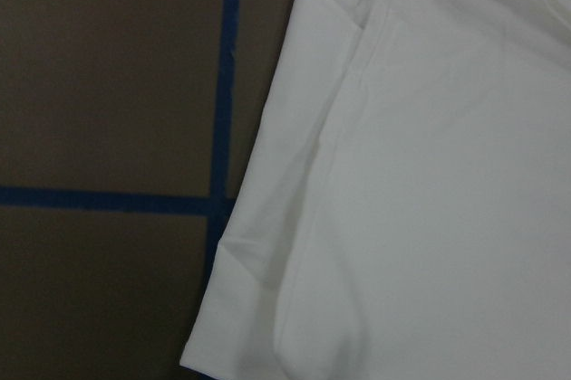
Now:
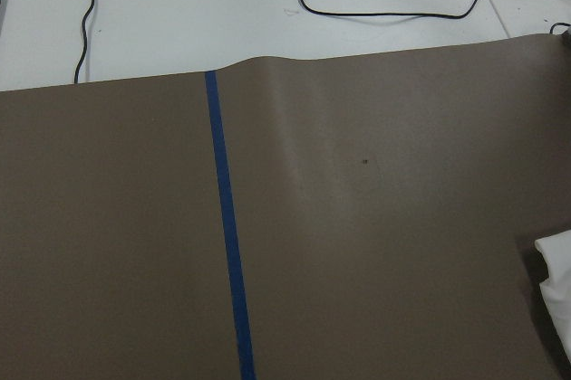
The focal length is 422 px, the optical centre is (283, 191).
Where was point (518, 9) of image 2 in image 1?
out of view
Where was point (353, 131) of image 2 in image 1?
out of view
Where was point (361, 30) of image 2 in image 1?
out of view
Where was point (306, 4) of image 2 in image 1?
out of view
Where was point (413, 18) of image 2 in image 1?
out of view
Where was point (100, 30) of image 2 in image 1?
out of view
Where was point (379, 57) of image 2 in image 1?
out of view
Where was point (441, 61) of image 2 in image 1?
out of view
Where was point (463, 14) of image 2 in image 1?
out of view
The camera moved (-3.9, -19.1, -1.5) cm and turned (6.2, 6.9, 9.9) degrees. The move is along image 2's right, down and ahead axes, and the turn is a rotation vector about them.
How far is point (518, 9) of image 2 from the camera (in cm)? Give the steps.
Same point in image 1: out of view, so can't triangulate
Depth by eye ≈ 60.3 cm
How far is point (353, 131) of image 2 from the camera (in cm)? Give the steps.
Same point in image 1: out of view, so can't triangulate
Depth by eye ≈ 37.6 cm
